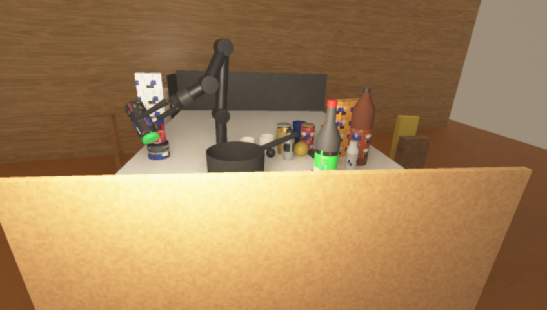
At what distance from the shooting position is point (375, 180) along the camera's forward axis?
22.81 inches

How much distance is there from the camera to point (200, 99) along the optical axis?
202.1cm

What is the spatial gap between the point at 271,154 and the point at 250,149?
0.166 metres

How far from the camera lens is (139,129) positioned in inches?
35.70

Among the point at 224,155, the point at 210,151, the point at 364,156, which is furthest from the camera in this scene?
the point at 364,156

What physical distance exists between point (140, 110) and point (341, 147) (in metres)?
0.818

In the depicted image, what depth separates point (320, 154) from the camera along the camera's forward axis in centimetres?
81.8

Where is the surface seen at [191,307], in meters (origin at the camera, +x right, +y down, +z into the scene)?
(-0.202, 0.374, 0.647)

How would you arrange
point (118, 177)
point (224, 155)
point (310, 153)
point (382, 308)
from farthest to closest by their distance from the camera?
point (310, 153) > point (224, 155) > point (382, 308) > point (118, 177)

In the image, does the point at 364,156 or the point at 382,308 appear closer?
the point at 382,308

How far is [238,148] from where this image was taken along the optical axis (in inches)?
39.17

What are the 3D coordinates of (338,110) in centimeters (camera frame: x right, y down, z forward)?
(27.8, -19.0, 111.5)

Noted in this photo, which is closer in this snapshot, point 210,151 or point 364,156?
point 210,151

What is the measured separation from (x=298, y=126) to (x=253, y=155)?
39.1 cm

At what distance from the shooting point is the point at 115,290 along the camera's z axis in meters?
0.602

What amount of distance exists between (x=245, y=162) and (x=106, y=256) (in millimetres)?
417

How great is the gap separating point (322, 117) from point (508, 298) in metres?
1.532

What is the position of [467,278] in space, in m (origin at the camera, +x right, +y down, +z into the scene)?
(0.538, 0.343, 0.730)

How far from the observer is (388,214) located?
2.027ft

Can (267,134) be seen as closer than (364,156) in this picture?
No

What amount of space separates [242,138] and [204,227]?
631 mm

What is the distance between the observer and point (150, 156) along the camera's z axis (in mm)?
1076

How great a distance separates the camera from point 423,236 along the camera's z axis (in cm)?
65.5
